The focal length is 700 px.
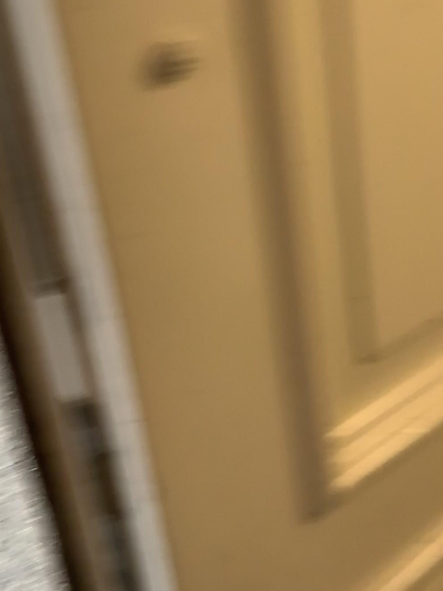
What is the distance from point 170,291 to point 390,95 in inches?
10.4

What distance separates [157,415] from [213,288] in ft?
0.30

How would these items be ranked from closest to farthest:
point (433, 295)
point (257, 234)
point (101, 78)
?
point (101, 78) < point (257, 234) < point (433, 295)

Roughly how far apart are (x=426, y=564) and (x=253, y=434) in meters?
0.30

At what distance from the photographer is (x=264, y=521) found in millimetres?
523

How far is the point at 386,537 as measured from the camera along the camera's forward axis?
68 cm

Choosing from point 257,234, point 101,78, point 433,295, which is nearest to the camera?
point 101,78

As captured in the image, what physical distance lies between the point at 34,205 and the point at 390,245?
368 mm

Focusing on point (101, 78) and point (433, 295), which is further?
point (433, 295)

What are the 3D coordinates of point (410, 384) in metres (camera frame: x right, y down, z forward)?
(0.17, 0.08, 0.65)

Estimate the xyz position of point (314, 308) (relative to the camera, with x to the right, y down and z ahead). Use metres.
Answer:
(0.06, 0.01, 0.49)

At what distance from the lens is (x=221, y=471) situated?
487 millimetres

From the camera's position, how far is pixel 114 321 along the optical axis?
44 cm

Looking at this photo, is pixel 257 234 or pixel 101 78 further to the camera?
pixel 257 234

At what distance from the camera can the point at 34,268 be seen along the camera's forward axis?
0.43 meters

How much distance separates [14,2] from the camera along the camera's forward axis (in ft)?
1.19

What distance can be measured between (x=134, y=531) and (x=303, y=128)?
30 centimetres

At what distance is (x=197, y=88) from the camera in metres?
0.40

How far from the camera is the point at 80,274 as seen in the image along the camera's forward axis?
44cm

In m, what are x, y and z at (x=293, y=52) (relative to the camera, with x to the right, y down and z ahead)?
(0.05, -0.16, 0.46)

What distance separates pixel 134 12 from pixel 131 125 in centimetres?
6

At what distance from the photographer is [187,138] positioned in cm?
42
